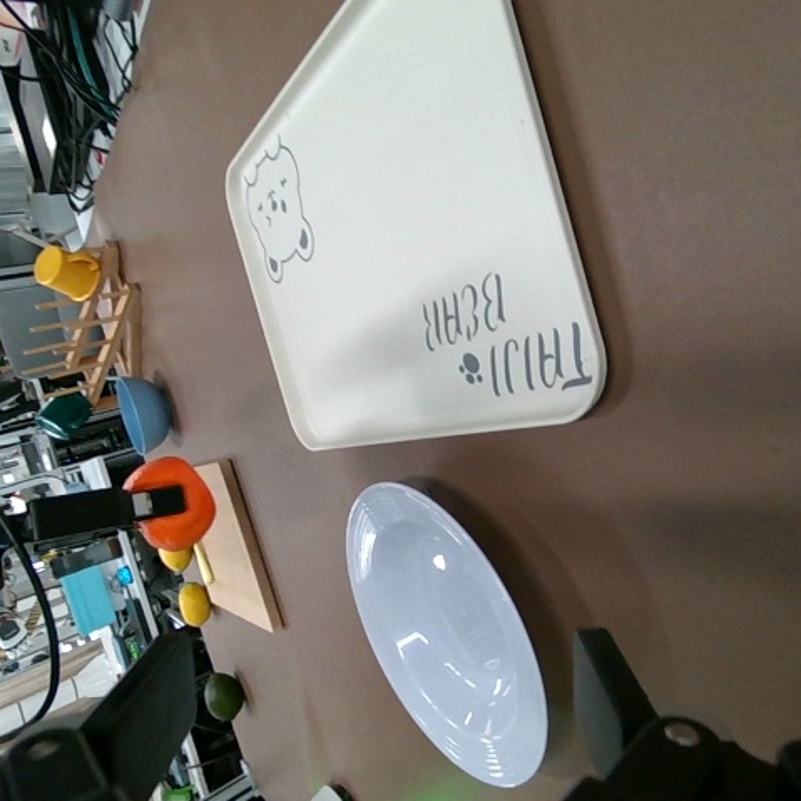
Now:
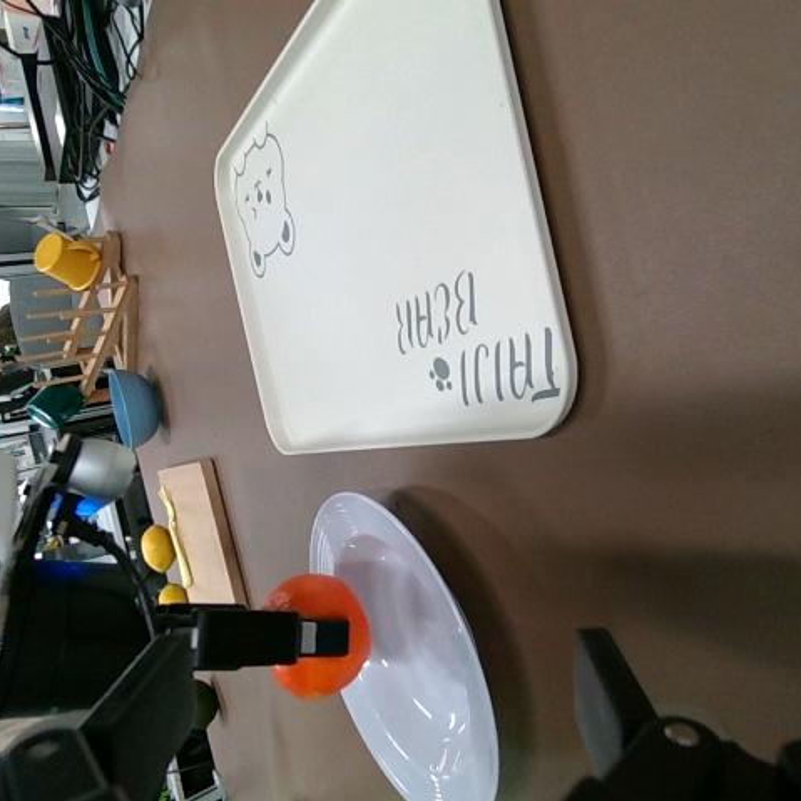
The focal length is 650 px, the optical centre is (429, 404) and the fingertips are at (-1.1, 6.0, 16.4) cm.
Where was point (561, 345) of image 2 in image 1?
[589, 338]
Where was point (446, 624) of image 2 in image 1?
[487, 598]
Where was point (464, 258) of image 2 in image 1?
[490, 261]
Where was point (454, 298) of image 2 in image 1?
[481, 298]
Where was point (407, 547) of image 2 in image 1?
[447, 529]
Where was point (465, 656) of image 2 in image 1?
[509, 625]
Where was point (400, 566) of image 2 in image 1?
[440, 547]
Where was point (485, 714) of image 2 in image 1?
[532, 677]
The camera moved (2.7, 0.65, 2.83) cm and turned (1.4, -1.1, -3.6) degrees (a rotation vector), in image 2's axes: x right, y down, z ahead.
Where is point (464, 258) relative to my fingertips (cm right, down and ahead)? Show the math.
In image 1: (490, 261)
Lens distortion: small
Without the rotation = (490, 261) rotated by (-1.4, 1.1, 3.6) degrees = (511, 282)
Shift in x = 511 - 464 = 47 px
Pixels from centre = 511 - 429 = 82 px
Depth = (focal length * move right - pixels from centre * move ahead) / shift = (650 * 2.7 - 82 * 2.83) / 47 = (1755 - 232.06) / 47 = 1522.94 / 47 = 32.4 cm
Right of the camera = (x - centre x) * depth / focal length = (464 - 429) * 32.4 / 650 = 1.7 cm
Down from the camera = (y - centre y) * depth / focal length = (258 - 404) * 32.4 / 650 = -7.3 cm
From the fingertips = (right, down, depth) - fingertips = (1.7, -7.3, 32.4) - (-1.1, 6.0, 16.4) = (2.8, -13.3, 16.0) cm
Between the fingers? no
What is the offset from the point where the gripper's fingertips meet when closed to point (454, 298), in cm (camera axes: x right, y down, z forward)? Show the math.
In image 1: (481, 298)
Lens distortion: small
Without the rotation = (481, 298) rotated by (-1.4, 1.1, 3.6) degrees = (499, 318)
Shift in x = 499 - 454 = 45 px
Pixels from centre = 499 - 429 = 70 px
Depth = (focal length * move right - pixels from centre * move ahead) / shift = (650 * 2.7 - 70 * 2.83) / 45 = (1755 - 198.1) / 45 = 1556.9 / 45 = 34.6 cm
Right of the camera = (x - centre x) * depth / focal length = (454 - 429) * 34.6 / 650 = 1.3 cm
Down from the camera = (y - centre y) * depth / focal length = (298 - 404) * 34.6 / 650 = -5.6 cm
From the fingertips = (right, down, depth) - fingertips = (1.3, -5.6, 34.6) - (-1.1, 6.0, 16.4) = (2.4, -11.6, 18.2) cm
Between the fingers? no
